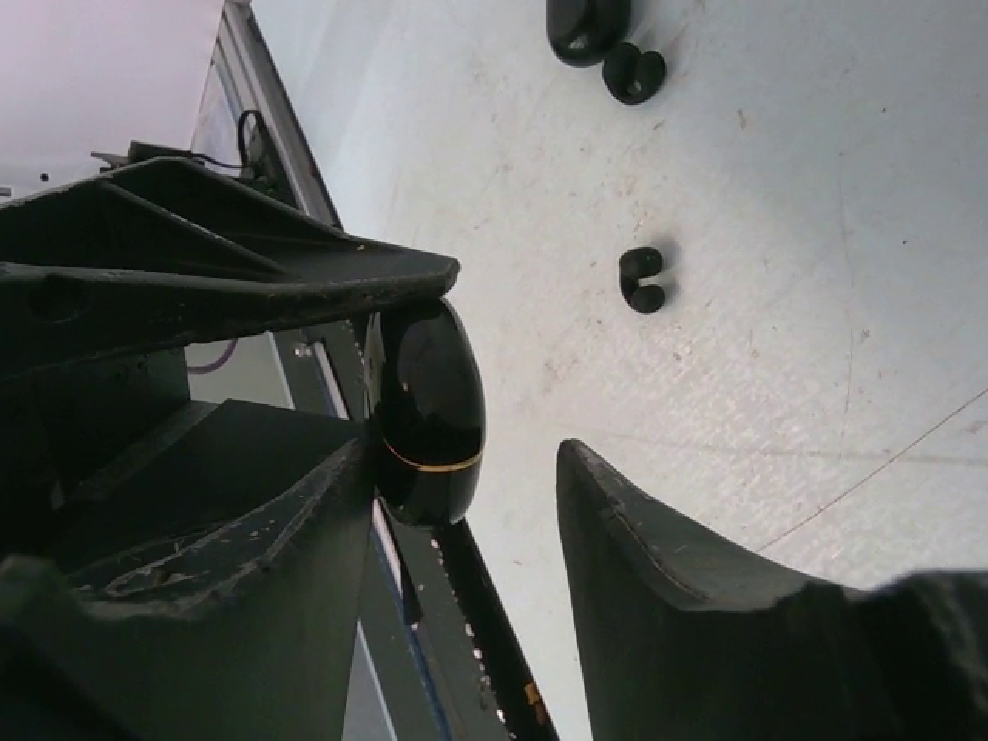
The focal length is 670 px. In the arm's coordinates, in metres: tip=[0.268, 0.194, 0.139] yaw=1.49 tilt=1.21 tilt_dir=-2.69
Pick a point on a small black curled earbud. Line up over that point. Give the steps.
Small black curled earbud: at (630, 70)
Where the gripper would land: (780, 431)
Gap right in the picture ≈ -0.049 m
Gap up in the picture ≈ 0.145 m
Picture right, in the arm's axes = (cos(yaw), sin(yaw)) = (cos(1.49), sin(1.49)) = (0.081, 0.997)
Picture up, in the arm's axes = (-sin(yaw), cos(yaw)) = (-0.997, 0.081)
Move = gap right × picture right + gap up × picture up = -0.049 × (0.081, 0.997) + 0.145 × (-0.997, 0.081) = (-0.149, -0.037) m
New position = tip + move = (0.268, 0.194) + (-0.149, -0.037) = (0.119, 0.157) m
Distance to move = √((-0.149)² + (-0.037)²) = 0.154 m
Lined up already (within 0.02 m)? 0.154 ≥ 0.02, so no
